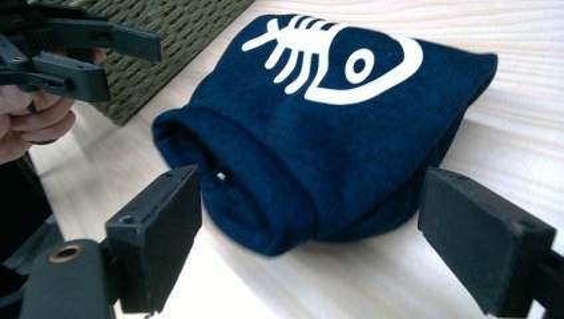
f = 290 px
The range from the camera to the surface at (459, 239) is 78 millimetres.
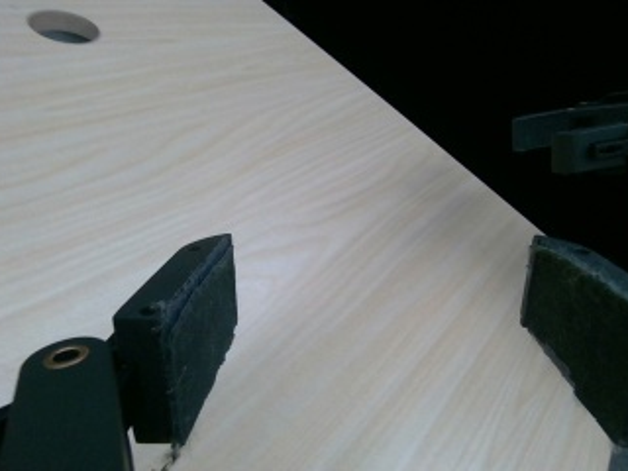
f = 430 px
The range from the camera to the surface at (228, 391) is 216 millimetres.
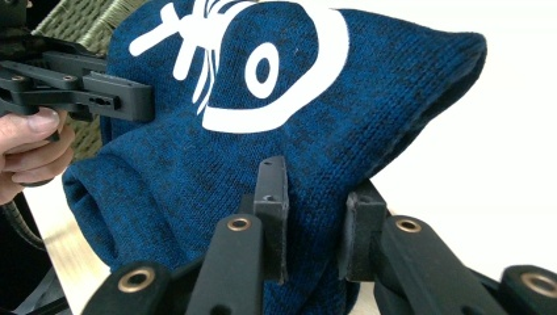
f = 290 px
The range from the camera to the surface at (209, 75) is 152 millimetres.
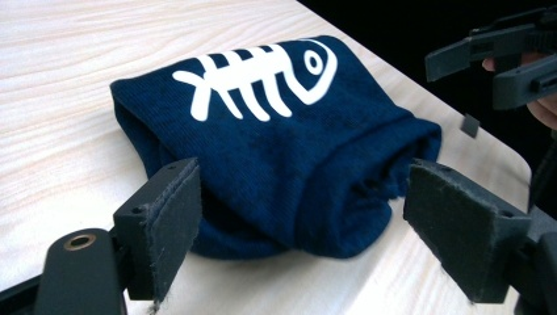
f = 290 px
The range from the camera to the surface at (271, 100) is 206 millimetres.
